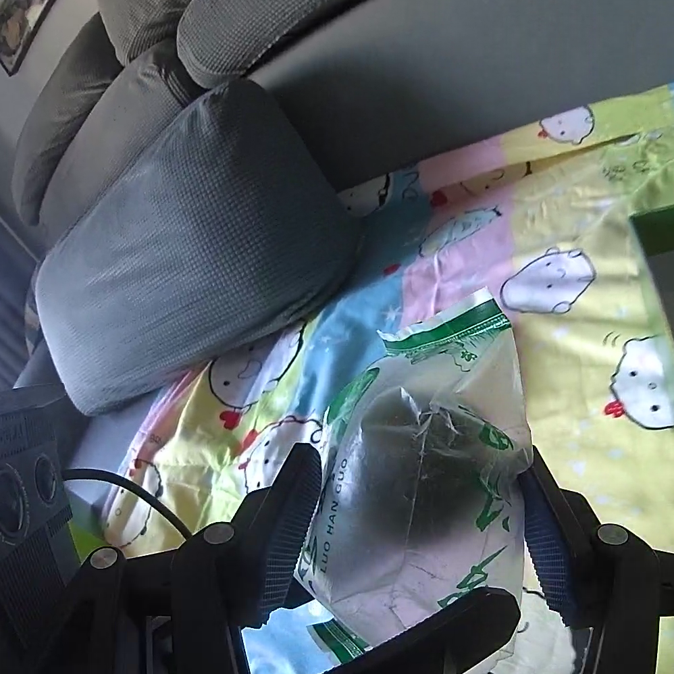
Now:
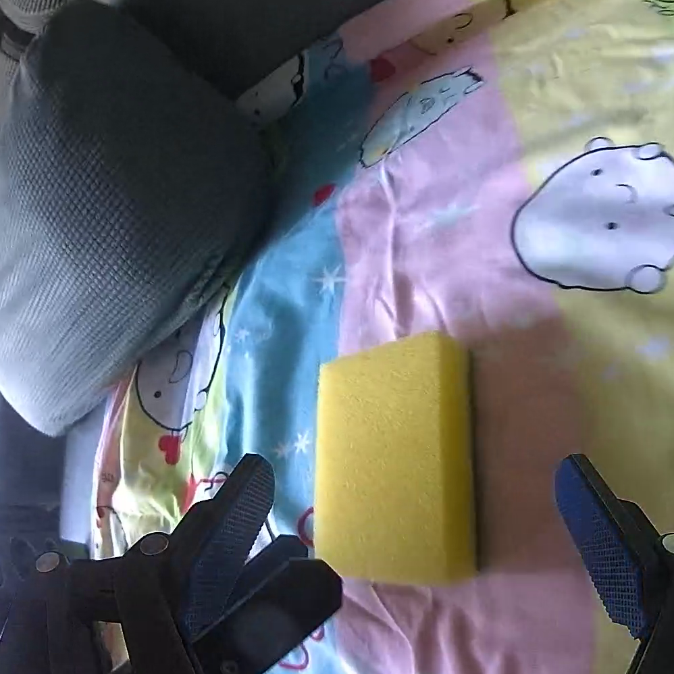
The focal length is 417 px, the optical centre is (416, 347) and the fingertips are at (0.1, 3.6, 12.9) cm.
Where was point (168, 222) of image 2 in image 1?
[290, 256]
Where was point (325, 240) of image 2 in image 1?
[394, 291]
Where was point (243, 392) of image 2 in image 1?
[318, 371]
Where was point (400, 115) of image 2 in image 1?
[448, 230]
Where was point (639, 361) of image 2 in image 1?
[552, 339]
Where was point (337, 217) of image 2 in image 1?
[403, 279]
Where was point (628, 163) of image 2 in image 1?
[564, 259]
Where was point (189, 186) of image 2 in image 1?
[308, 239]
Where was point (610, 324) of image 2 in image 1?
[541, 325]
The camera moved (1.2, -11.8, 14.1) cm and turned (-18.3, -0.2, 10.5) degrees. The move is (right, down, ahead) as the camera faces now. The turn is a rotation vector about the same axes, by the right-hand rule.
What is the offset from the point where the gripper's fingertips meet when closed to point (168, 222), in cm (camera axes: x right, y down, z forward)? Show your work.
Match in image 1: (290, 256)
Lens distortion: too large to triangulate
Depth ≈ 26.1 cm
Right of the camera ≈ -18.5 cm
Down from the camera ≈ -9.3 cm
Offset = (right, down, depth) - fingertips = (-18.5, -9.3, 26.1) - (0.1, 3.6, 12.9) = (-18.6, -12.9, 13.2) cm
Between the fingers? no
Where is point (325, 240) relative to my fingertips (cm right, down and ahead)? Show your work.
Match in image 1: (394, 291)
Lens distortion: small
Without the rotation = (394, 291) rotated by (18.3, 0.2, -10.5) degrees = (369, 151)
Disparity in y = 151 - 240 = -89 px
Pixels from centre = 151 - 347 = -196 px
Depth = (focal length × move down - pixels from centre × move ahead) / disparity = (417 × (-11.8) - (-196) × 14.1) / (-89) = (-4920.6 - (-2763.6)) / (-89) = -2157 / (-89) = 24.2 cm
Right of the camera ≈ -5.5 cm
Down from the camera ≈ -6.5 cm
Offset = (right, down, depth) - fingertips = (-5.5, -6.5, 24.2) - (0.1, 3.6, 12.9) = (-5.6, -10.1, 11.3) cm
Between the fingers? no
